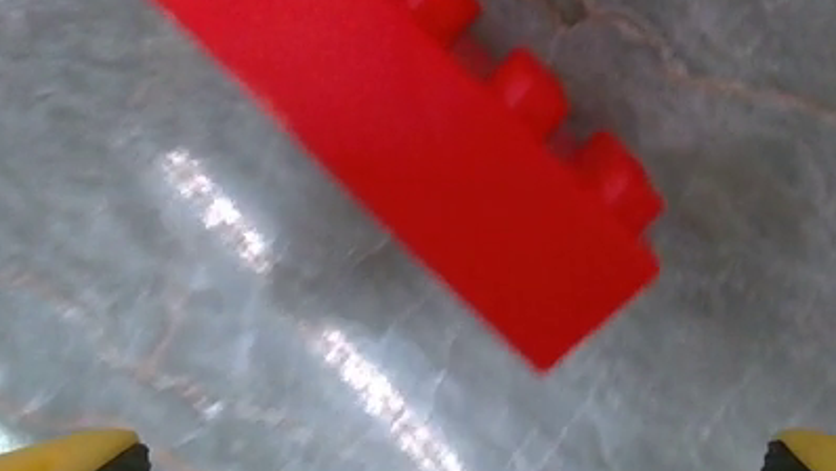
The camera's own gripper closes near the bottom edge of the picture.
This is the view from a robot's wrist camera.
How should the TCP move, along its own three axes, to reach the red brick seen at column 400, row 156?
left 0.006m, up 0.033m, forward 0.013m
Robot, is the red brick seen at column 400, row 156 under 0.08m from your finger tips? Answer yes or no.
yes
